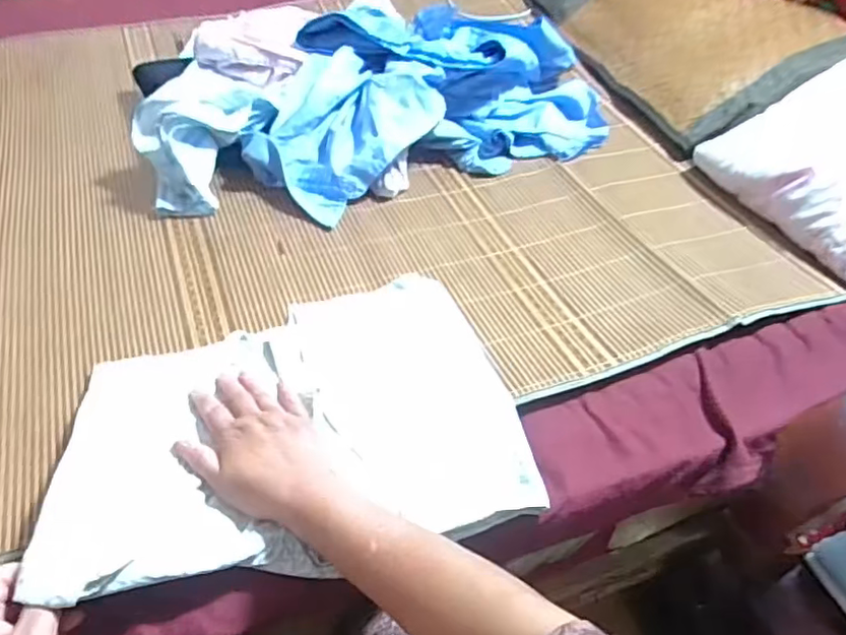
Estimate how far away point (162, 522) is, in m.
0.507
